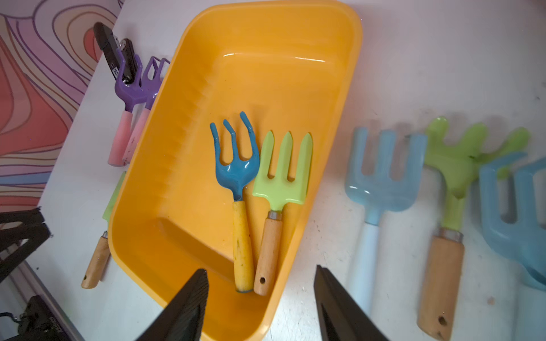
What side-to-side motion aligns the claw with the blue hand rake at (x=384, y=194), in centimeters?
Should be 11.9 centimeters right.

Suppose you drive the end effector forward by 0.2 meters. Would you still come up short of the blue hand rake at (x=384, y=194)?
no

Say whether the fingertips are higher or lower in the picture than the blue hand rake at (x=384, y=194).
The fingertips are lower in the picture.

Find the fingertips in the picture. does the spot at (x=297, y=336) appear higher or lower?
The spot at (x=297, y=336) is lower in the picture.

